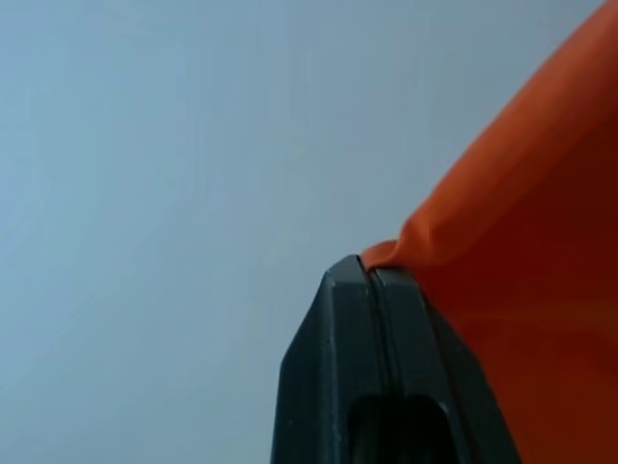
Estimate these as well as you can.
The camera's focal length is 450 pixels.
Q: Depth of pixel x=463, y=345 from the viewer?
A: From the lens, pixel x=463, y=345 is about 7.1 centimetres away.
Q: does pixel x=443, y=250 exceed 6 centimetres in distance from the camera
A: Yes
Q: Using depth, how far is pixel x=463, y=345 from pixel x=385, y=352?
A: Taking depth into account, pixel x=463, y=345 and pixel x=385, y=352 are 1.4 centimetres apart.
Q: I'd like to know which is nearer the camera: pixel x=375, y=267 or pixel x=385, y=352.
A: Comparing pixel x=375, y=267 with pixel x=385, y=352, the nearer to the camera is pixel x=385, y=352.
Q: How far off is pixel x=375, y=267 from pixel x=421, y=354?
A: In the real scene, pixel x=421, y=354 and pixel x=375, y=267 are separated by 2.5 centimetres, point to point.
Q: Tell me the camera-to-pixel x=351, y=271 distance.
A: The depth of pixel x=351, y=271 is 8.6 centimetres.
